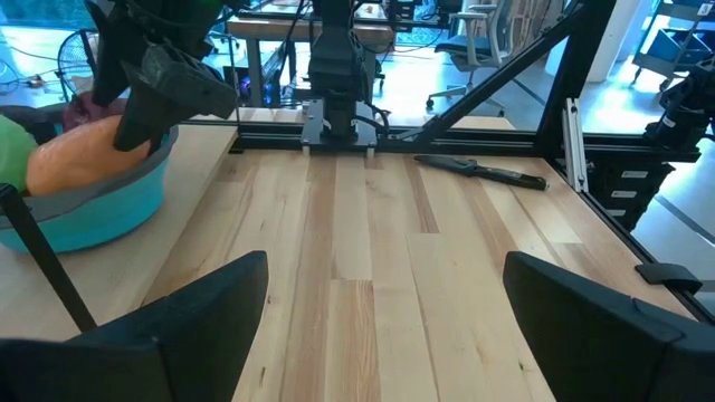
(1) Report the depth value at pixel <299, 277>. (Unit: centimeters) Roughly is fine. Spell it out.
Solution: thirty-eight centimetres
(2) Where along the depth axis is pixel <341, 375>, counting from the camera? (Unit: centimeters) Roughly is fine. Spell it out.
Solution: twenty-nine centimetres
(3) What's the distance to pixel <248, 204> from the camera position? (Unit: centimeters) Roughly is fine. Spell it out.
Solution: forty-eight centimetres
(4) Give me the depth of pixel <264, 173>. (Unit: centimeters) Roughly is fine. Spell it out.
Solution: fifty-five centimetres
